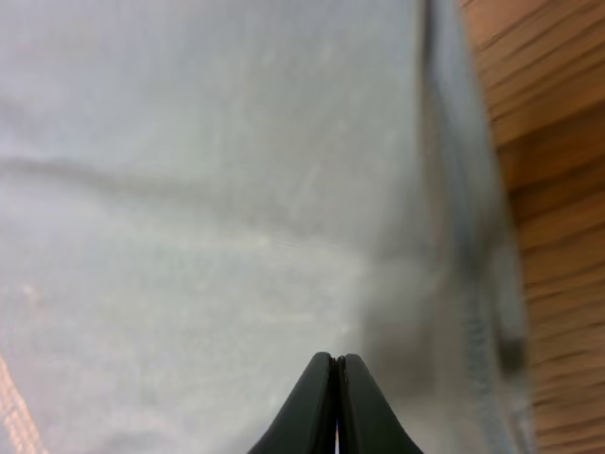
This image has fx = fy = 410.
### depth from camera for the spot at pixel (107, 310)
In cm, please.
Depth: 17.6 centimetres.

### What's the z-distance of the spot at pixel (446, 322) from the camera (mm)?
Somewhere near 118 millimetres.

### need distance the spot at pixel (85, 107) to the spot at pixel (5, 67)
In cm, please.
4.0 centimetres

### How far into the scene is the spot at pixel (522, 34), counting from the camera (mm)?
About 93 millimetres from the camera.

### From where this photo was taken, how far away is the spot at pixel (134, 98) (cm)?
14.3 centimetres.

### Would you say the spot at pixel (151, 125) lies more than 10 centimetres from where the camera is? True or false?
True

